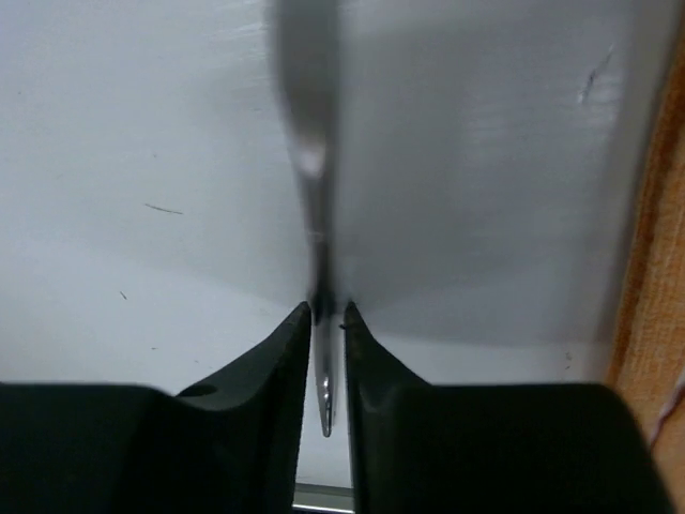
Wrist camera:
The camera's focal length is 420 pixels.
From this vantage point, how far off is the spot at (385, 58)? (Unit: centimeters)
8.7
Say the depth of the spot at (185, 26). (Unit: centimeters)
8.9
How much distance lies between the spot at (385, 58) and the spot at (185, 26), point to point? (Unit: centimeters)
4.3
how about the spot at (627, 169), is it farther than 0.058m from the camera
yes
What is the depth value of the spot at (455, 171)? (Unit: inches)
4.0
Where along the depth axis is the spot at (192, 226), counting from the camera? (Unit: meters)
0.131
